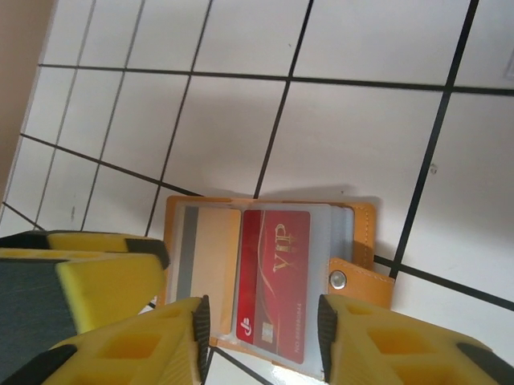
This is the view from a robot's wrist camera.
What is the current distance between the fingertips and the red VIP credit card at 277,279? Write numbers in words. one hundred one millimetres
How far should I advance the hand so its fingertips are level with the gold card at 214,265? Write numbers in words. one hundred nine millimetres
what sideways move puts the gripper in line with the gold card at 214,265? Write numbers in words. thirty-two millimetres to the left
